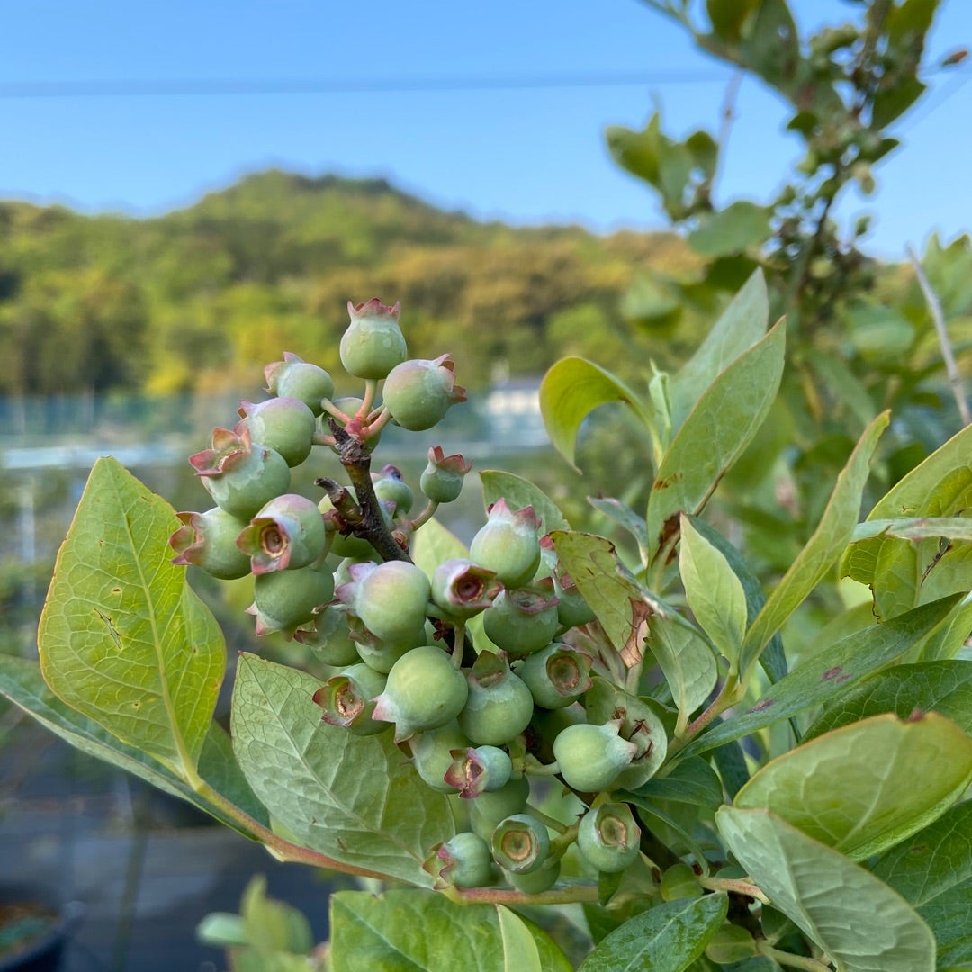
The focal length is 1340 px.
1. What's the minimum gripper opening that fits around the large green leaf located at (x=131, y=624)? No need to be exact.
Close to 2 cm.
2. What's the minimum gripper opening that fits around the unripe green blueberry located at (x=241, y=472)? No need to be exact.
Close to 1 cm.
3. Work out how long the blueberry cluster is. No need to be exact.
7 cm.
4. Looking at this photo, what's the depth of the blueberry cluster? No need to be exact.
Around 15 cm.
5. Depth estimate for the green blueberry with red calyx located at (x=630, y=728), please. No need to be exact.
It's 16 cm away.
